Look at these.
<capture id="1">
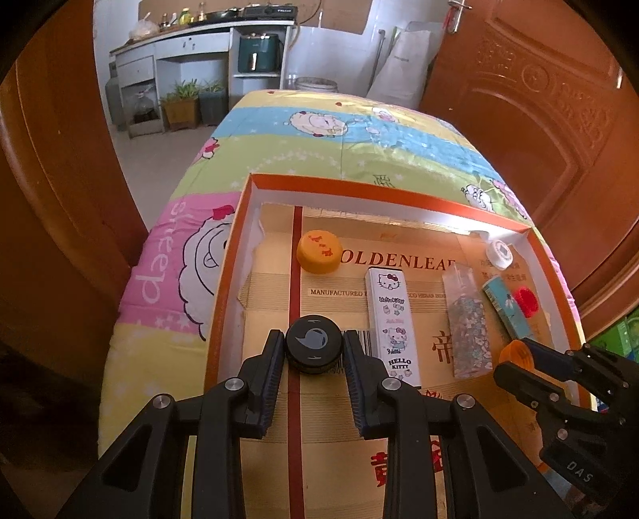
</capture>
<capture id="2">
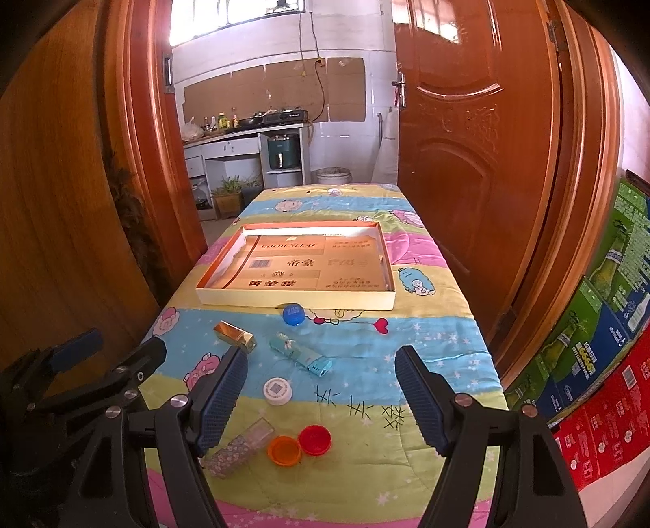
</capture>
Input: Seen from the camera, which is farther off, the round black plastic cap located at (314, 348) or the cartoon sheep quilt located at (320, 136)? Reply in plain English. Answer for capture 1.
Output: Probably the cartoon sheep quilt.
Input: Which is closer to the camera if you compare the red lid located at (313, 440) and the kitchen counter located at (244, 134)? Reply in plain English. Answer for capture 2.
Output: I'd say the red lid.
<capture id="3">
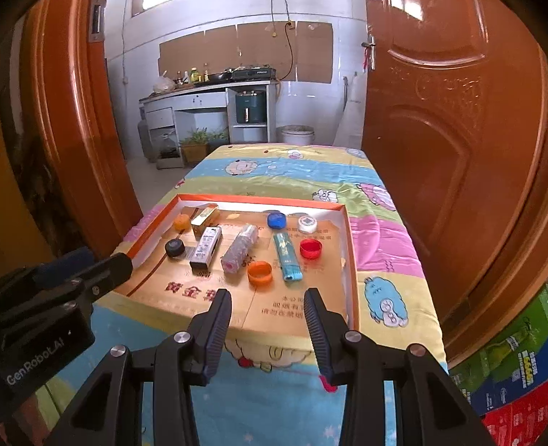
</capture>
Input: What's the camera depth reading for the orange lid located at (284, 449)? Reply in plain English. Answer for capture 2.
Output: The depth is 19.6 centimeters.
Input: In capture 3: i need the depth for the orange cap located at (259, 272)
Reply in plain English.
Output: Around 27.0 centimeters.
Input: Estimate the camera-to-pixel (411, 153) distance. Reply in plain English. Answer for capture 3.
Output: It's 65.5 centimeters away.
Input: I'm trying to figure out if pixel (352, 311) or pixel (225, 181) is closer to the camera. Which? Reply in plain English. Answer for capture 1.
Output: It looks like pixel (352, 311) is nearer.
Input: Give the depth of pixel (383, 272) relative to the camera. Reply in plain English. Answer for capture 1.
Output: Around 15.4 centimeters.
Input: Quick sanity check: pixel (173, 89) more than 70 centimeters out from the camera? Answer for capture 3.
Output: yes
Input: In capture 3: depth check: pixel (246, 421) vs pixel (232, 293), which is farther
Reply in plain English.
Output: Pixel (232, 293) lies farther out.
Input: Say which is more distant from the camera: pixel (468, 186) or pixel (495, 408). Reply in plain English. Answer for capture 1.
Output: It would be pixel (468, 186).
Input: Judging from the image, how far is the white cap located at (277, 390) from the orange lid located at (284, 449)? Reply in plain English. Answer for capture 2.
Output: 6.6 centimeters or so.
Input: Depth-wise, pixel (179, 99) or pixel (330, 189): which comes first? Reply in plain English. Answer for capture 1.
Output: Should be pixel (330, 189).
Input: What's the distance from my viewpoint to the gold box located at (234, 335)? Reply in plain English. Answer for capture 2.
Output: 30.1 centimeters from the camera.
